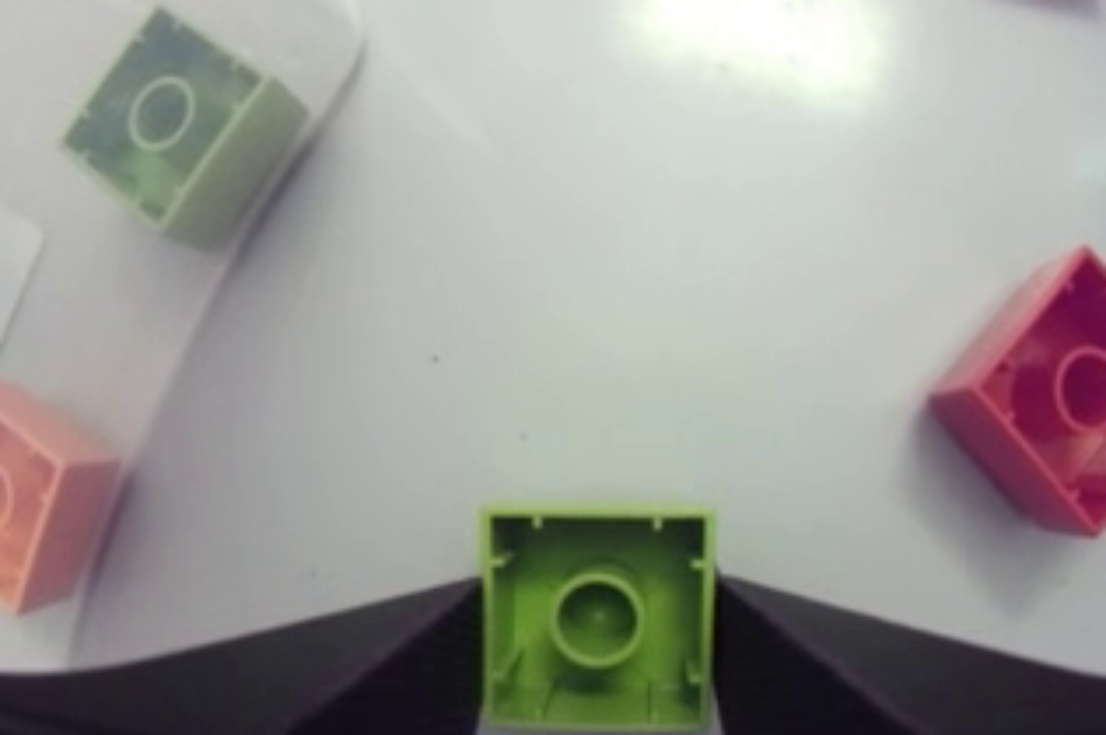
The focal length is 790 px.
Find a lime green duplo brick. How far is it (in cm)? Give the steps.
Pixel: (596, 572)
Opposite edges: (598, 512), (598, 729)
Apparent size = 729 − 512 = 217 px
Real size ≈ 3.0 cm
Depth = focal length × real size ÷ apparent size = 790 × 3.0 ÷ 217 = 10.9 cm
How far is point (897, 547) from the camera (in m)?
0.12
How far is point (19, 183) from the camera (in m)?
0.14
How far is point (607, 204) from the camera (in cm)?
13.1
